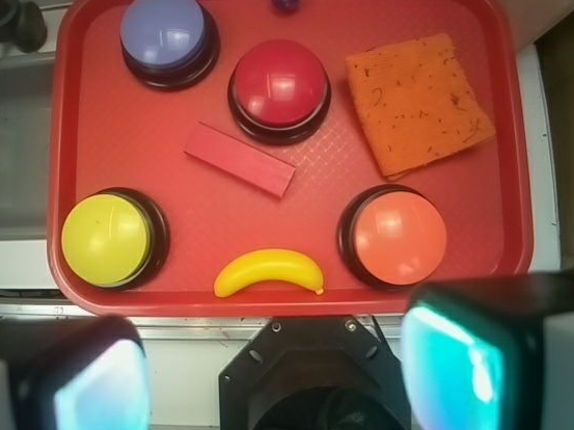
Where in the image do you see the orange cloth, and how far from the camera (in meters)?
(419,101), 0.289 meters

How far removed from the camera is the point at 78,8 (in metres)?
0.292

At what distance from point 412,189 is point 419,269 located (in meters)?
0.069

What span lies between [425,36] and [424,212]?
0.173 meters

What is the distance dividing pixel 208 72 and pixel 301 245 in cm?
17.6

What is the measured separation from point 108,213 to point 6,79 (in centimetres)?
19.1

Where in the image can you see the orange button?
(397, 237)

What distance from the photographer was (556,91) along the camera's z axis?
1.034 feet

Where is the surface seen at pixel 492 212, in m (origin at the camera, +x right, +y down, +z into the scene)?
(0.185, -0.002, 0.306)

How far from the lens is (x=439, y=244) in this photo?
0.880ft

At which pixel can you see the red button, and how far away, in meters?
[278, 87], 0.270 meters

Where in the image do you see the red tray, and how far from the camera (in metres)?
[78, 86], 0.298 metres

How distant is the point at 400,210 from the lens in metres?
0.269

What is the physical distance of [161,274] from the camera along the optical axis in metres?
0.289

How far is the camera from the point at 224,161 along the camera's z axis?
290 mm

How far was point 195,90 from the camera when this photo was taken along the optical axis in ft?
0.994

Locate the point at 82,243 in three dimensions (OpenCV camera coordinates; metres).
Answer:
(-0.156, 0.022, 0.253)

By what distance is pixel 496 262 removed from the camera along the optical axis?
0.303 meters
